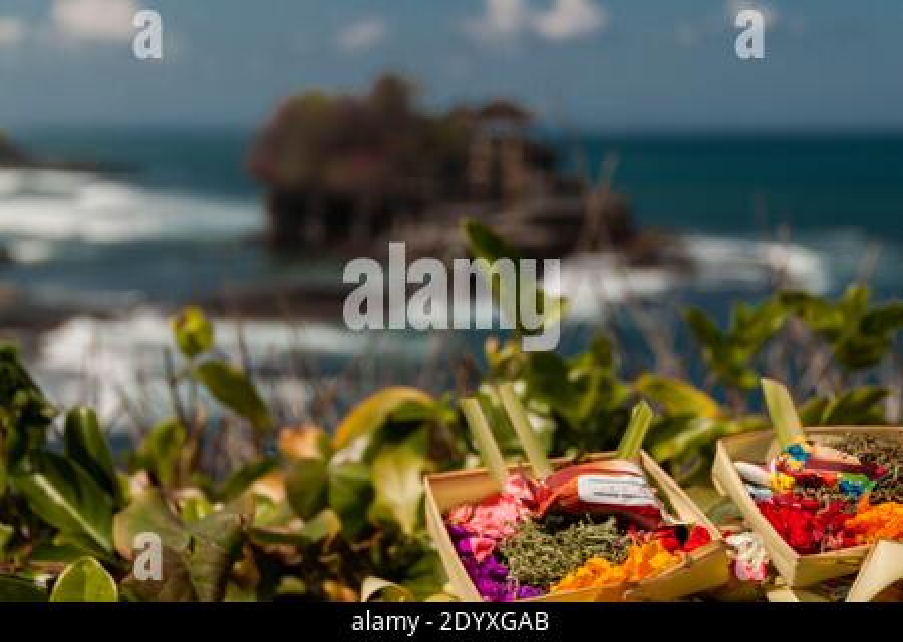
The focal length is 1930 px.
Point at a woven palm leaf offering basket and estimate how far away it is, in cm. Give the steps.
Location: (570, 522)
Endpoints: (426, 498), (723, 546)
Span in the image = sqrt((723 - 426)^2 + (546 - 498)^2) = 301 px
Real span ≈ 13.5 cm
Distance = focal length * real span / span in the image = 1930 * 13.5 / 301 = 86.6 cm
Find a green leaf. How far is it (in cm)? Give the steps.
Location: (183, 548)
Endpoints: (117, 542), (237, 554)
Span in the image = sqrt((237 - 117)^2 + (554 - 542)^2) = 121 px
Real span ≈ 6.5 cm
Distance = focal length * real span / span in the image = 1930 * 6.5 / 121 = 103.7 cm
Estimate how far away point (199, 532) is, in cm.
103.4
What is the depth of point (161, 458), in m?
1.26
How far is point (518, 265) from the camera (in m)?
1.07
